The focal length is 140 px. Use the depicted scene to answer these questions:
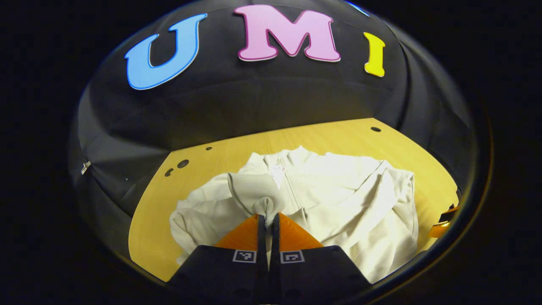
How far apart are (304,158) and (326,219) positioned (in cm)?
18.7

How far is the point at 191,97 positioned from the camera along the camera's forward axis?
354mm

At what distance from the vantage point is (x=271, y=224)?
116 mm

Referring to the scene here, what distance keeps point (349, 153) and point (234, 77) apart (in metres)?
0.446

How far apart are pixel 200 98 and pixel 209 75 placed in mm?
94

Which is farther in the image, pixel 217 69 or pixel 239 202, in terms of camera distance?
pixel 217 69

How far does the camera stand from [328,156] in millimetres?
331

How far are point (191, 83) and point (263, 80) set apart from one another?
23.3cm

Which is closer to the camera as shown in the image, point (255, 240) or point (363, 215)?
point (255, 240)

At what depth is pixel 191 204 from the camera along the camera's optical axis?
0.249 meters

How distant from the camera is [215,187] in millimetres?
308

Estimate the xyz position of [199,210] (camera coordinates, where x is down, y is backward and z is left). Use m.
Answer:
(0.127, -0.230, 0.144)

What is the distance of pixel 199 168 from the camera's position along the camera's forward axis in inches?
16.11

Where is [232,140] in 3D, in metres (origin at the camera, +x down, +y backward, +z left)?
(-0.074, -0.541, 0.154)

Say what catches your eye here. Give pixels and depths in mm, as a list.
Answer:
- cream-white zip-front garment [338, 190]: 234 mm

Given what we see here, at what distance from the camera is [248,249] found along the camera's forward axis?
2.68 inches

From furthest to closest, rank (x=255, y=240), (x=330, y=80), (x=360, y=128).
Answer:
(x=360, y=128) → (x=330, y=80) → (x=255, y=240)

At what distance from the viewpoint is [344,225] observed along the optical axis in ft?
0.562
